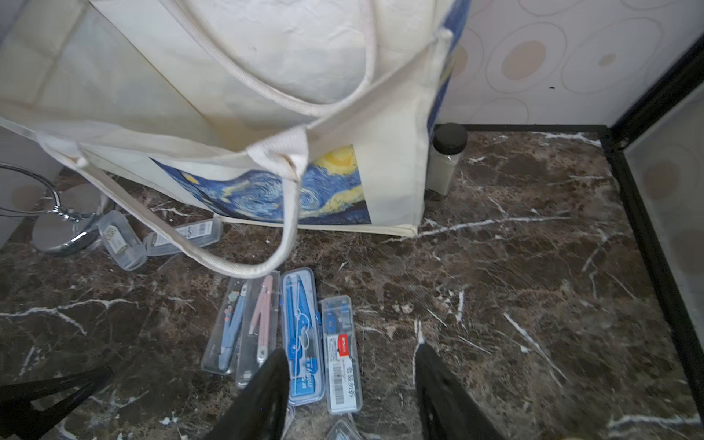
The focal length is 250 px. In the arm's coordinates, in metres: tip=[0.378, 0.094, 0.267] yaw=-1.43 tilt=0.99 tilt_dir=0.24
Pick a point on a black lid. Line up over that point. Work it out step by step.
Black lid: pixel (450, 137)
Where the gripper would land: (378, 365)
Gap right in the image ≈ 0.108 m
Gap up in the image ≈ 0.244 m
Image right, in the arm's axes = (cos(yaw), sin(yaw)) = (cos(-1.43), sin(-1.43)) = (0.140, -0.990)
Image up, in the arm's axes = (-sin(yaw), cos(yaw)) = (0.990, 0.140)
Move = gap right × image right + gap up × image up = 0.108 × (0.140, -0.990) + 0.244 × (0.990, 0.140) = (0.257, -0.073) m
New position = tip + move = (0.378, 0.094) + (0.257, -0.073) = (0.635, 0.021) m
Length of the move = √(0.257² + (-0.073)²) = 0.267 m
Already lined up (within 0.02 m)? 0.267 ≥ 0.02, so no
